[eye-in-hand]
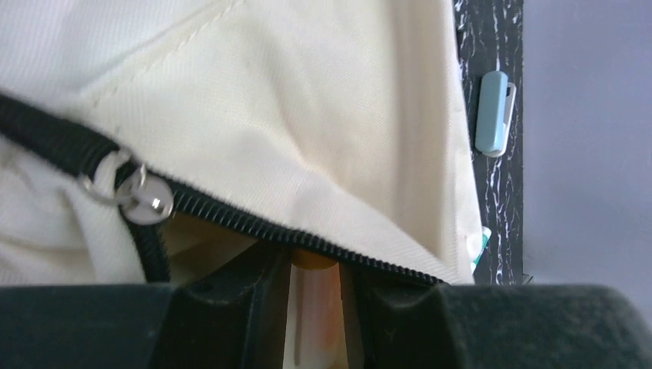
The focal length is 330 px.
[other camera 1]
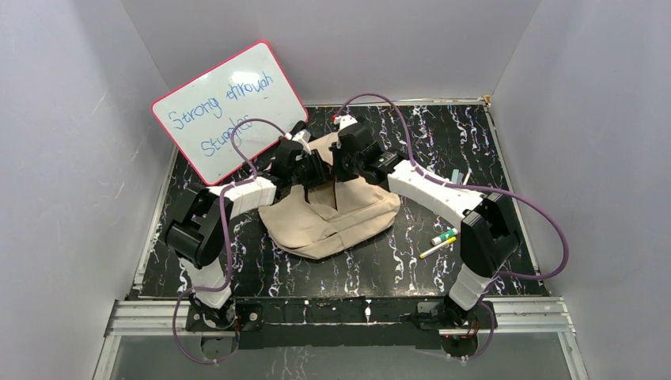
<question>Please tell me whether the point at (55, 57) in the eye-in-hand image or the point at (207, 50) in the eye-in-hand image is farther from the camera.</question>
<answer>point at (207, 50) in the eye-in-hand image</answer>
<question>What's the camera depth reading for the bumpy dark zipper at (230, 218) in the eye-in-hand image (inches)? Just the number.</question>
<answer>3.0</answer>
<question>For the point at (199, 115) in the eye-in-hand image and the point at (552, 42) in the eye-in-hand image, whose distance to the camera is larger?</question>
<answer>point at (552, 42) in the eye-in-hand image</answer>
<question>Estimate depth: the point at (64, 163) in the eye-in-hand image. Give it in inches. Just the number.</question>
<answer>2.6</answer>
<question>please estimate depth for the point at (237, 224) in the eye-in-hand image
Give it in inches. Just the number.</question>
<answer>3.0</answer>
